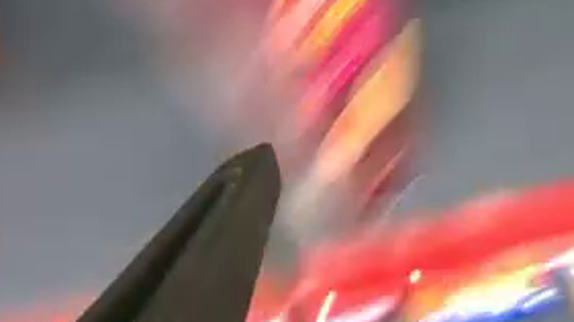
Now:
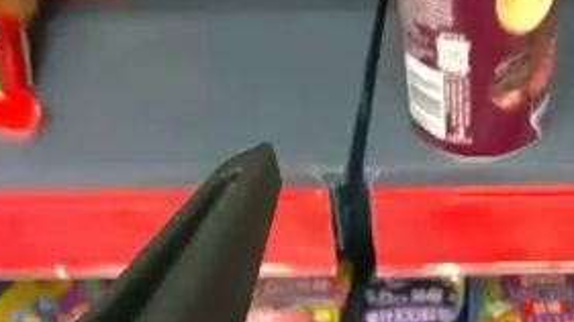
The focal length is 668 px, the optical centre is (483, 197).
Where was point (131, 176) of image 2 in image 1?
[86, 293]
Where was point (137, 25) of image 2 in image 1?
[20, 121]
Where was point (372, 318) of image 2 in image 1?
hidden
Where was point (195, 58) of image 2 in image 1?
[92, 148]
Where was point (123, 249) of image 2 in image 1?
out of view
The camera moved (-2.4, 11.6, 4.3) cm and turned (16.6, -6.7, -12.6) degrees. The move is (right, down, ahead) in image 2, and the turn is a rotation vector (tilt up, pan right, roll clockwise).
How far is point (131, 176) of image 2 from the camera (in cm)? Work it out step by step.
Same point in image 1: (86, 293)
Lens distortion: small
Without the rotation = (86, 293) rotated by (-16.6, 6.7, 12.6) degrees = (131, 406)
Parallax in y = 406 - 176 = 230 px
Pixels from centre = 406 - 197 = 209 px
Depth = (focal length · move down - pixels from centre · move ahead) / parallax = (668 · 11.6 - 209 · 4.3) / 230 = (7748.8 - 898.7) / 230 = 6850.1 / 230 = 29.8 cm
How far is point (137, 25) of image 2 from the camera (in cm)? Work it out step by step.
Same point in image 1: (20, 121)
Lens distortion: small
Without the rotation = (20, 121) rotated by (-16.6, 6.7, 12.6) degrees = (136, 229)
Parallax in y = 229 - 25 = 204 px
Pixels from centre = 229 - 197 = 32 px
Depth = (focal length · move down - pixels from centre · move ahead) / parallax = (668 · 11.6 - 32 · 4.3) / 204 = (7748.8 - 137.6) / 204 = 7611.2 / 204 = 37.3 cm
